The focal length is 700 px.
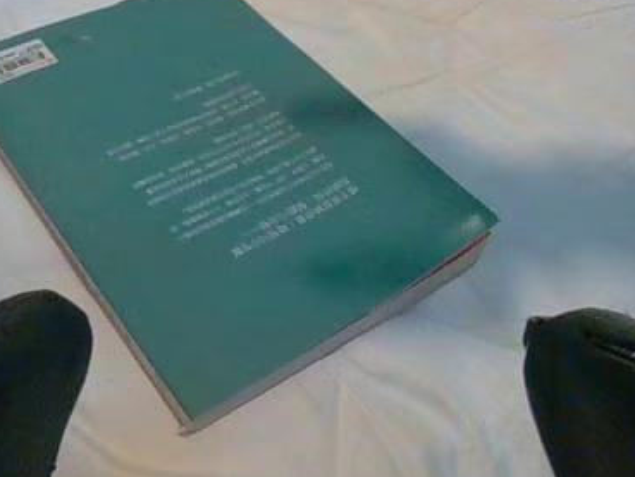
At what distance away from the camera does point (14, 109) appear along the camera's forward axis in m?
0.302

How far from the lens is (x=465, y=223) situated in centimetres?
30.8

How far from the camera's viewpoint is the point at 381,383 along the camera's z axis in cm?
26.6

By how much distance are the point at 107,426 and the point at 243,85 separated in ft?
0.589

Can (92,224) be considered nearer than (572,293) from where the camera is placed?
Yes

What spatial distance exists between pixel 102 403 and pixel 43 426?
0.522ft

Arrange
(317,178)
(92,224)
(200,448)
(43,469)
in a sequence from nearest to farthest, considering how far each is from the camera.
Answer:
(43,469), (200,448), (92,224), (317,178)

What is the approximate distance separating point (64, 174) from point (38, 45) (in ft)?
0.279

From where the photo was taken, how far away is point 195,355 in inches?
9.71

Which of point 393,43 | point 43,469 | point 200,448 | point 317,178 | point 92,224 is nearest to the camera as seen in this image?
point 43,469

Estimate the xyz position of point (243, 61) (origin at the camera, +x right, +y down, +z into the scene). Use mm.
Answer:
(-37, -87, 351)

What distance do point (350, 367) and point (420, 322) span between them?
0.126ft

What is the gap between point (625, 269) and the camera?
0.334 metres

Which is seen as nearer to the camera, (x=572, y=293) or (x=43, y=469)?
(x=43, y=469)

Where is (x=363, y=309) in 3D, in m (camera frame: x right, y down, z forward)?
(0.017, 0.027, 0.274)

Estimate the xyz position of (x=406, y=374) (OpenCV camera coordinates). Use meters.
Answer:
(0.034, 0.052, 0.271)

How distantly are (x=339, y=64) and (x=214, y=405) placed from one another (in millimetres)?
200

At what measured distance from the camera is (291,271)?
278mm

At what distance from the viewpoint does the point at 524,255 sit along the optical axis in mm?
318

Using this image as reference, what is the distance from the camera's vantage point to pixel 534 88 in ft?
1.258

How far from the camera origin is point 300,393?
25.3cm

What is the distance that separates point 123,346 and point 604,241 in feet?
0.729

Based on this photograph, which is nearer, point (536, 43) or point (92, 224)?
point (92, 224)
